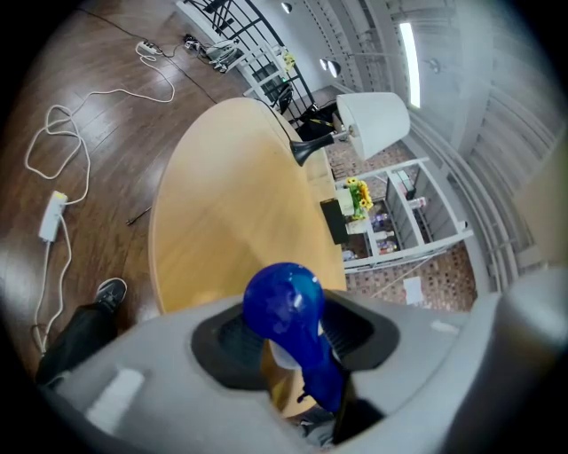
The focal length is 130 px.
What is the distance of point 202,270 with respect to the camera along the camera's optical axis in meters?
0.10

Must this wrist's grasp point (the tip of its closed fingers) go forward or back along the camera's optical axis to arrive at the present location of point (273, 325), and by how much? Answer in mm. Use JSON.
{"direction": "back", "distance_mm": 45}

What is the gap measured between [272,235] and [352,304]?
149 millimetres

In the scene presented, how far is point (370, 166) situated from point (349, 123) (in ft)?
7.30

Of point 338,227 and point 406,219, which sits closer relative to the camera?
point 338,227

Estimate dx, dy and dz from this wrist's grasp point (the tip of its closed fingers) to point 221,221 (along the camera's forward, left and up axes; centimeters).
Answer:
(1.6, 7.6, 5.7)

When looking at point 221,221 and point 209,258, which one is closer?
point 209,258

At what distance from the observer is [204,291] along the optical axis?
9.3 centimetres

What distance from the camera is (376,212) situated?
169.1 cm

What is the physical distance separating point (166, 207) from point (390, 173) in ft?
5.69

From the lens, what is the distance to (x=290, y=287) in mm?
68

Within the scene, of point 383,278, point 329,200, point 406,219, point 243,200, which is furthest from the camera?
point 383,278

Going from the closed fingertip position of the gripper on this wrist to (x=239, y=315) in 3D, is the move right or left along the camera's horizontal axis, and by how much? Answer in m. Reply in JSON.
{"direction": "left", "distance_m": 0.036}

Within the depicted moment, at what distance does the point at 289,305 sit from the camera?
0.214 ft

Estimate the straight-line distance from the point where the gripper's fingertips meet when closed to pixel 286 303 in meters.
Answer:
0.05

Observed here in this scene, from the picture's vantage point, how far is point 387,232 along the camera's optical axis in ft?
3.61

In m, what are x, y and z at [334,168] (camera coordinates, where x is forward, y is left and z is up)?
(2.336, -0.831, 1.050)

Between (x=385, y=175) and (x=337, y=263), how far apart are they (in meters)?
1.31

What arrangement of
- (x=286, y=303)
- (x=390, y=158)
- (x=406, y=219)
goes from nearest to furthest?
(x=286, y=303) → (x=406, y=219) → (x=390, y=158)

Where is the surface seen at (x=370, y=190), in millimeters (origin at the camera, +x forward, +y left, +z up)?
(1860, -1249, 538)

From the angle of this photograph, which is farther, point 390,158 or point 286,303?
point 390,158

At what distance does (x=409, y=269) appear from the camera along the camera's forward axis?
122.9 cm

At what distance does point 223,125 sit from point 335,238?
25.10 inches

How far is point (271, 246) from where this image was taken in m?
0.19

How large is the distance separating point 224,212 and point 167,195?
0.06m

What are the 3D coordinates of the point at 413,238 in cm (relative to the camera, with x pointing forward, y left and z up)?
(99.9, -116.6, -13.4)

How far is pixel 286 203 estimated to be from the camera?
265 mm
